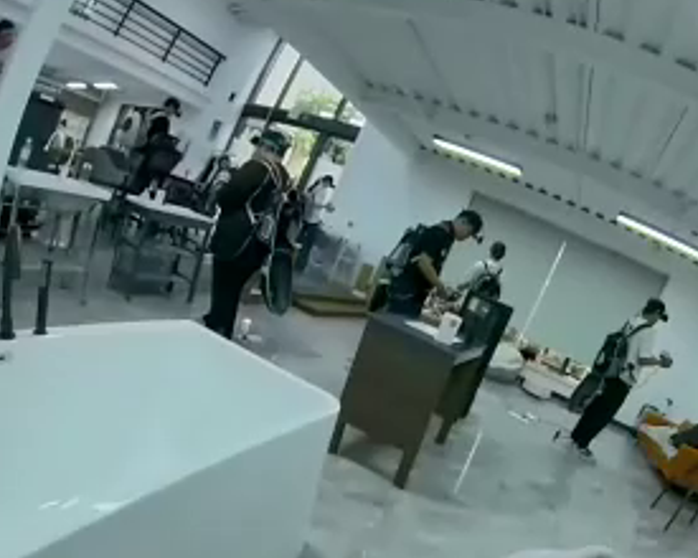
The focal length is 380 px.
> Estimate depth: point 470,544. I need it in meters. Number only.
1.347
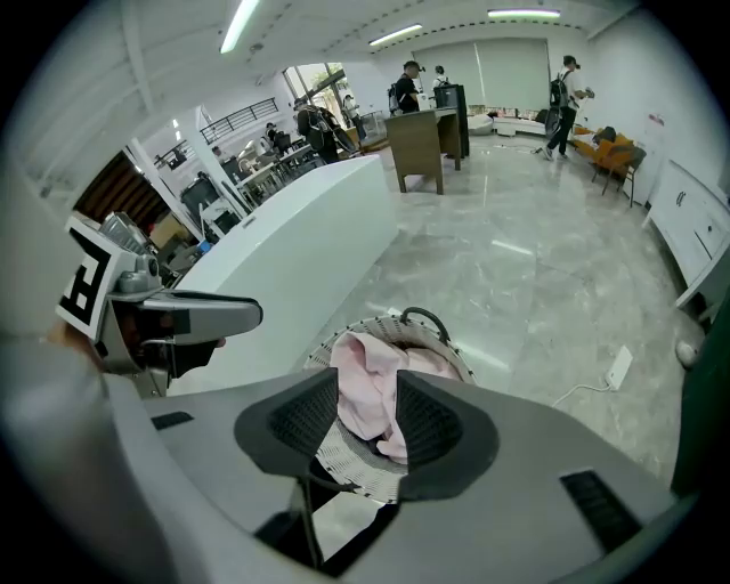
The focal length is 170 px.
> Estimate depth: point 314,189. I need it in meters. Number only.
0.788
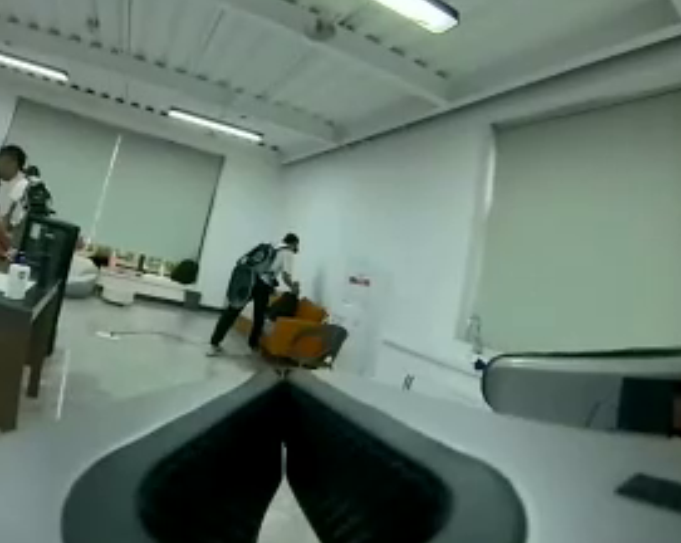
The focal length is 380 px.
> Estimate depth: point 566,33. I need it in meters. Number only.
2.074
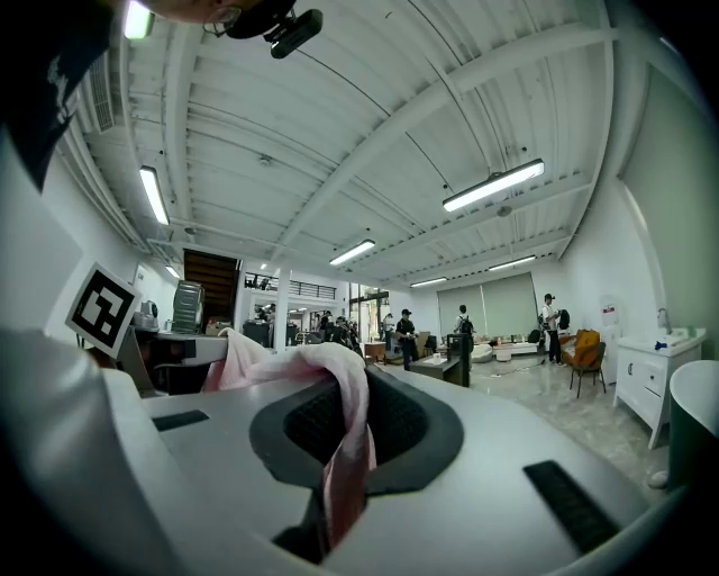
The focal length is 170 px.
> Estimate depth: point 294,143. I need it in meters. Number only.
1.346
